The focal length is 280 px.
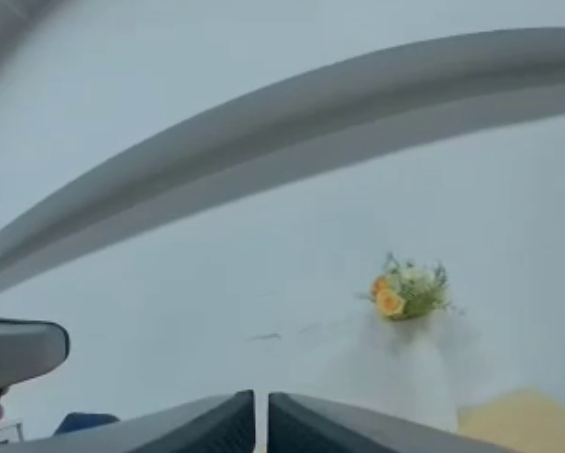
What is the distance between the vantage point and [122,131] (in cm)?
62.9

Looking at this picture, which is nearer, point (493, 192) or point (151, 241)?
point (493, 192)

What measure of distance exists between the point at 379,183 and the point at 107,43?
945mm

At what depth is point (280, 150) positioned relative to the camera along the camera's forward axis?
70.7 centimetres

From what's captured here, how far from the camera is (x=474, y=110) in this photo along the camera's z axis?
613 millimetres

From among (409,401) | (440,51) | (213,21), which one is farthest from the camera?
(213,21)

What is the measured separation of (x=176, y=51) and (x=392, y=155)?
60.5cm

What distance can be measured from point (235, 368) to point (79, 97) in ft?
2.99

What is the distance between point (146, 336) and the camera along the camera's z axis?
0.68 m

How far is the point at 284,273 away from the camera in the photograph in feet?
2.09

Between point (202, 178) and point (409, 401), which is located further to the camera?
point (202, 178)

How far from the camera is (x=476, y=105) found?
615mm

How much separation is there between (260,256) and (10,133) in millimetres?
1121

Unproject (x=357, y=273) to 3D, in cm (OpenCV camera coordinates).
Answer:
(16.3, 10.0, 59.9)

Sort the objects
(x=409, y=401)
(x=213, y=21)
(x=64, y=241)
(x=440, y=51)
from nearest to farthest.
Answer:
(x=409, y=401)
(x=440, y=51)
(x=213, y=21)
(x=64, y=241)

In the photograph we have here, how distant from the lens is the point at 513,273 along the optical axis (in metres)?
0.52

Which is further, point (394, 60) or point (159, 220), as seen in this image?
point (159, 220)

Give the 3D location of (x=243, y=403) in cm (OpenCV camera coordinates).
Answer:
(-1.4, 6.9, 9.6)

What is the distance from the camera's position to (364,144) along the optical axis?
2.161 feet

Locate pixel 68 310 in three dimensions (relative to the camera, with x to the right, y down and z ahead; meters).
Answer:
(-0.725, 0.276, 0.773)

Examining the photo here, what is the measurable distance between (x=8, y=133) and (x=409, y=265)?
1454mm

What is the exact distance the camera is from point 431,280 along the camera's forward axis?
43.6cm

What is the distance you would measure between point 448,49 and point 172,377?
1032 mm
